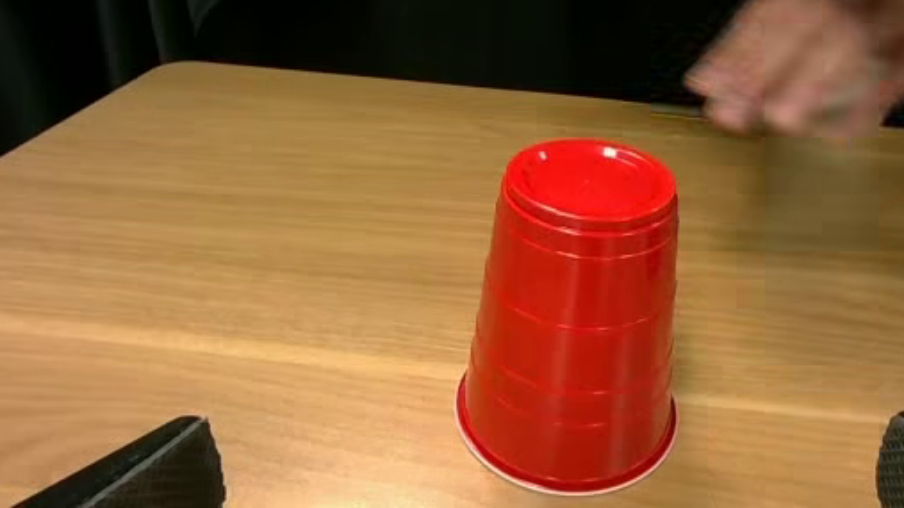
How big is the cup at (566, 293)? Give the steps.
Actual span ≈ 13.2 cm
Endpoints: (565, 492), (568, 139)
Span in the image = √((568 − 565)² + (492 − 139)²) = 353 px
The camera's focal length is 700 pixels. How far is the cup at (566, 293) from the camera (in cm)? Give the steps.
Depth = focal length × actual span / span in the image = 700 × 13.2 / 353 = 26.2 cm
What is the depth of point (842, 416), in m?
0.310
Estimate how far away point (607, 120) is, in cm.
57.5
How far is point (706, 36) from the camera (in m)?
0.624
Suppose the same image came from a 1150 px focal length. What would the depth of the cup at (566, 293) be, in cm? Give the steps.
Depth = focal length × actual span / span in the image = 1150 × 13.2 / 353 = 43.0 cm
